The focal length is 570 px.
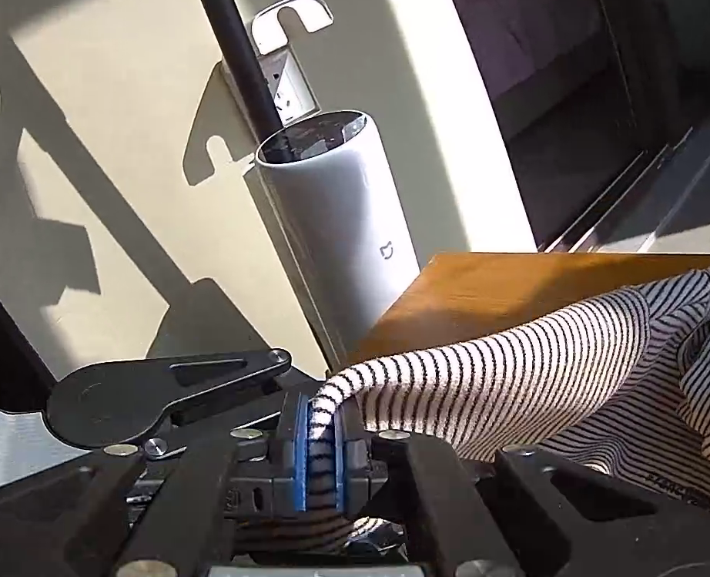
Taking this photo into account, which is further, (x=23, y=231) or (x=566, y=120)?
(x=566, y=120)

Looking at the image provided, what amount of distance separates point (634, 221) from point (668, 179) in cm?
23.9

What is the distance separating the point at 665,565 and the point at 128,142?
653 millimetres

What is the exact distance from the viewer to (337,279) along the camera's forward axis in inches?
19.96

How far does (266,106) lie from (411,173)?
36.1 cm

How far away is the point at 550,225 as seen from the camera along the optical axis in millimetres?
1435

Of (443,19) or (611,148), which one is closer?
(443,19)

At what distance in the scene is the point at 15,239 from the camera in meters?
0.551

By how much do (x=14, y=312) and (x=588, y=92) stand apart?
219.1 centimetres

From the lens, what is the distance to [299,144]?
0.480 metres

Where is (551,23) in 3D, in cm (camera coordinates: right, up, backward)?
(75.9, 99.2, -192.7)

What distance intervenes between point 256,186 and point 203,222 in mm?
176

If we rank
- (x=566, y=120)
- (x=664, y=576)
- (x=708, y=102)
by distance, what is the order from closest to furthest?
1. (x=664, y=576)
2. (x=708, y=102)
3. (x=566, y=120)

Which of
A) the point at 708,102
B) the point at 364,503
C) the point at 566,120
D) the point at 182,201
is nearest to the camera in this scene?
the point at 364,503

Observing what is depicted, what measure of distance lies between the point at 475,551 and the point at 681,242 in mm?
1420

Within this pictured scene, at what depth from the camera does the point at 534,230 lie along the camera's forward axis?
1458 millimetres

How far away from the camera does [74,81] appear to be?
552 millimetres

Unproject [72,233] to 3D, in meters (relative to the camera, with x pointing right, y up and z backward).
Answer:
(-0.315, 0.061, -0.587)

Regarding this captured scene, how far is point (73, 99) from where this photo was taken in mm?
556

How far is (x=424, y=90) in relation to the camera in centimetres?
81.9

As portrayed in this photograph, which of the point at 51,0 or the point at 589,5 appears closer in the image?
the point at 51,0

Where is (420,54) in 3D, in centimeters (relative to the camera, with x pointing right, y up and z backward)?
(10.1, 34.6, -80.3)

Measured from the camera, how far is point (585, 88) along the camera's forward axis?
2.100 meters
